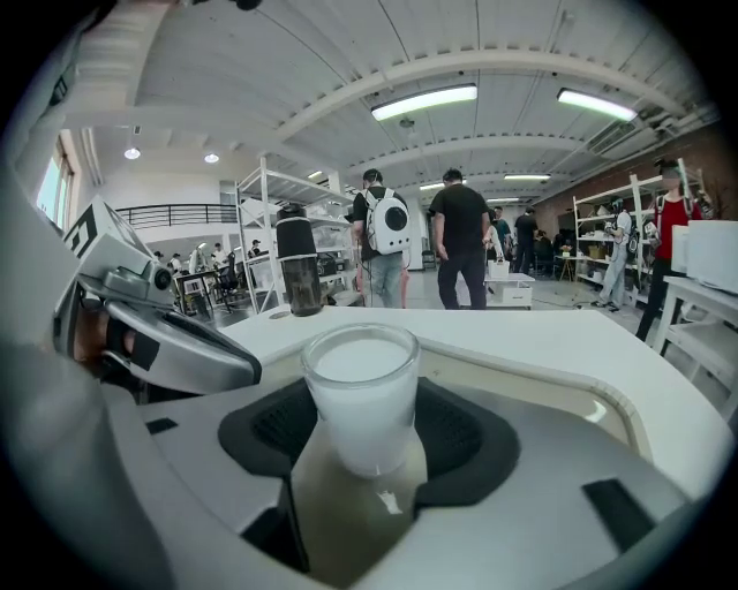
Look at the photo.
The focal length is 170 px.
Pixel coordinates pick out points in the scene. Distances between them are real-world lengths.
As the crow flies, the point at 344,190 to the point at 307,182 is 5.4 feet.
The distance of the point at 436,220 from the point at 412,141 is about 8.3 feet.
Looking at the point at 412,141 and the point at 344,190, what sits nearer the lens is the point at 412,141.
